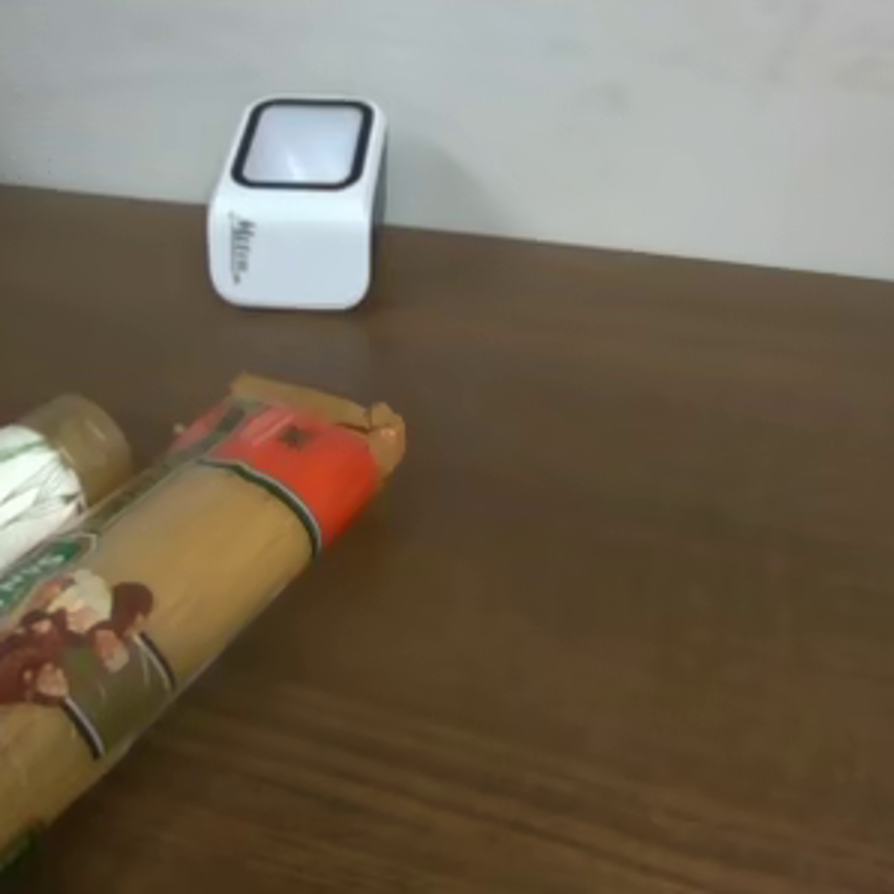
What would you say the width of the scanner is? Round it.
0.10 meters
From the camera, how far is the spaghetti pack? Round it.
0.32 meters
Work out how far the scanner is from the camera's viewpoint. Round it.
0.55 meters
